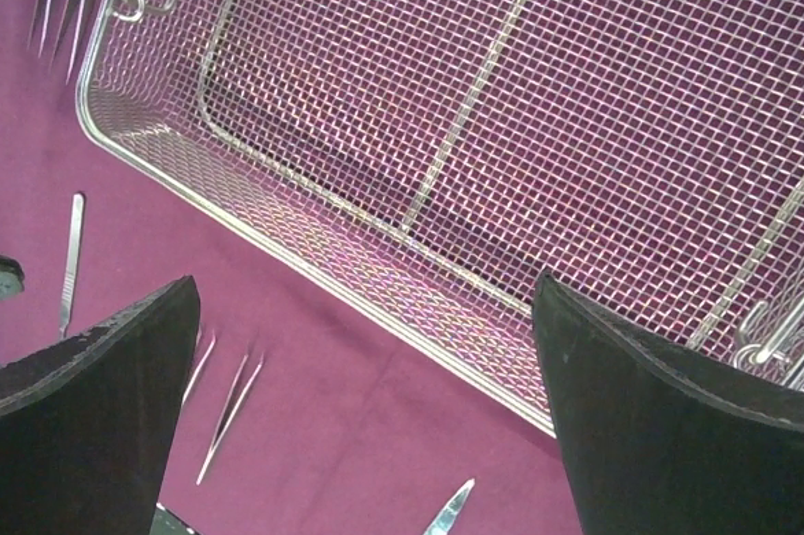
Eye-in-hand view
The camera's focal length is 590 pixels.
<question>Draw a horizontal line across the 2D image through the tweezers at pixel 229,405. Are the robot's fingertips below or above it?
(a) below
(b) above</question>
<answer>b</answer>
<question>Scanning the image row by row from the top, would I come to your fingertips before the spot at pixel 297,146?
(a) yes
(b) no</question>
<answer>b</answer>
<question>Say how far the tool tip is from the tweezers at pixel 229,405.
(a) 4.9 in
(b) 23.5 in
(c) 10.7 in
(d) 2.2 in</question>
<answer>c</answer>
